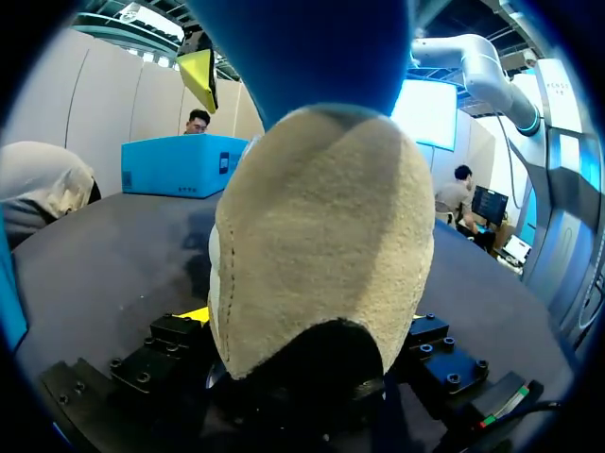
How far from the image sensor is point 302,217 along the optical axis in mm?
48

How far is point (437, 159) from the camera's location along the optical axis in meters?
1.506

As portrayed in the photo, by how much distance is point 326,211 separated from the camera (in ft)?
0.155

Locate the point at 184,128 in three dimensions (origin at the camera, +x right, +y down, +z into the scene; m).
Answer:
(-1.445, -1.283, 1.952)

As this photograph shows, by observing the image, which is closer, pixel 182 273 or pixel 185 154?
pixel 182 273

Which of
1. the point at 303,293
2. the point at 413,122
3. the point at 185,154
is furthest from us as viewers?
the point at 413,122

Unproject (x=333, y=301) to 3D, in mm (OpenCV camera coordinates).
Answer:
(8, 18, 48)

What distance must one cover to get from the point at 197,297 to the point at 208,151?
1.117ft

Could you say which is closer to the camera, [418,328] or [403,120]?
[418,328]

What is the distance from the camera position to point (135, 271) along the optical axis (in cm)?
14.3

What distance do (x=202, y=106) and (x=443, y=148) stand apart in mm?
2728

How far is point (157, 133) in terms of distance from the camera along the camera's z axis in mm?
1591

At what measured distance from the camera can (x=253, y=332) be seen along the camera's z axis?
0.049 metres

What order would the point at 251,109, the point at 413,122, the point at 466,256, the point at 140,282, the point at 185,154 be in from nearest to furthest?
1. the point at 140,282
2. the point at 466,256
3. the point at 185,154
4. the point at 413,122
5. the point at 251,109

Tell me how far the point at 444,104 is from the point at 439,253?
177.9cm

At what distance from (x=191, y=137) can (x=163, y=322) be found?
1.306ft

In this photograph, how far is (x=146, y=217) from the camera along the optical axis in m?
0.262

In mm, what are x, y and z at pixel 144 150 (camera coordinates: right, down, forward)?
(-379, -196, 345)

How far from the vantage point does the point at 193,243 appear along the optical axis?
0.214 metres

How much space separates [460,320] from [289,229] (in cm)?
19.6

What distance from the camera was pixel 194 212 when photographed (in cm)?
31.1

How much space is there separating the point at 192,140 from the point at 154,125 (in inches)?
79.39

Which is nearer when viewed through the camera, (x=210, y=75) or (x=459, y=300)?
(x=210, y=75)
